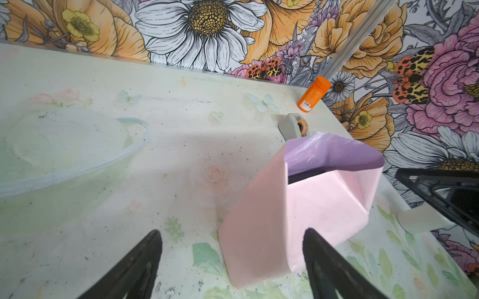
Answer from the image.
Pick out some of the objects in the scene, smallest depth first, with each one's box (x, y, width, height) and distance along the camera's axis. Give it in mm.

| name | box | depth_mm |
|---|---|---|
| pink box | [219, 133, 165, 156] | 200 |
| white cup | [397, 202, 58, 32] | 397 |
| orange pill bottle | [297, 76, 35, 37] | 538 |

